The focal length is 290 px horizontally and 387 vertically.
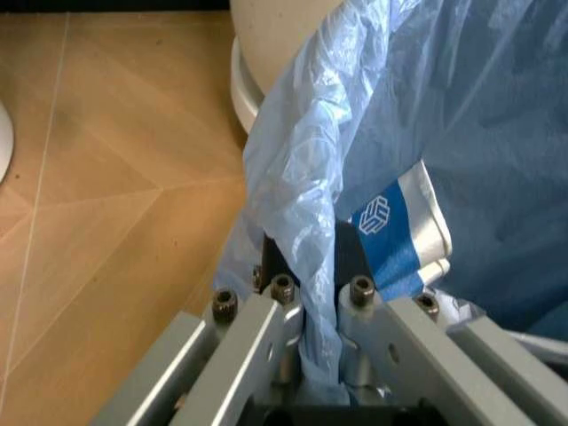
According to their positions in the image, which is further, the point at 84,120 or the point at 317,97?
the point at 84,120

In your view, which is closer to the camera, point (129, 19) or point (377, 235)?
point (377, 235)

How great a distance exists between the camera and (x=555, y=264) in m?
0.18

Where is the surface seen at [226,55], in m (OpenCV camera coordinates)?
(-0.132, -0.286, 0.690)

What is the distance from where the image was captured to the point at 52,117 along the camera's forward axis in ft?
1.74

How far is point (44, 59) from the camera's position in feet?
1.94

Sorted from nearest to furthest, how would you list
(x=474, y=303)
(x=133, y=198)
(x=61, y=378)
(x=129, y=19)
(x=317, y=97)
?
(x=317, y=97)
(x=474, y=303)
(x=61, y=378)
(x=133, y=198)
(x=129, y=19)

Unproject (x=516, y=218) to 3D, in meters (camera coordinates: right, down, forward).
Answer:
(0.152, 0.002, 0.183)

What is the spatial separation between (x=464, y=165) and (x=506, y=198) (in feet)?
0.10

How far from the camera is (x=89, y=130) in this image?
53.1 cm

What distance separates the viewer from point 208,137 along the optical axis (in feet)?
1.87

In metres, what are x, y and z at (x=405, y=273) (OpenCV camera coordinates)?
(0.087, 0.032, 0.202)

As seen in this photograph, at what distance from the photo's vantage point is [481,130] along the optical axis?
7.02 inches

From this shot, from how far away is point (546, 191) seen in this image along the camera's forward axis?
0.17 meters

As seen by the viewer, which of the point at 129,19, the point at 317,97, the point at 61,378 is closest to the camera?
the point at 317,97

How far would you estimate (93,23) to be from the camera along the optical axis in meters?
0.66

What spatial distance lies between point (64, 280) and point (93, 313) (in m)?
0.06

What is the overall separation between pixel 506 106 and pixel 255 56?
1.065ft

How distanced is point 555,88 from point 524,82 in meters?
0.01

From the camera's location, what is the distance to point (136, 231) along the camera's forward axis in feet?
1.51

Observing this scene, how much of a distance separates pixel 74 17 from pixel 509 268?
0.87 m

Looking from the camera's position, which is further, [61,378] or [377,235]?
[61,378]
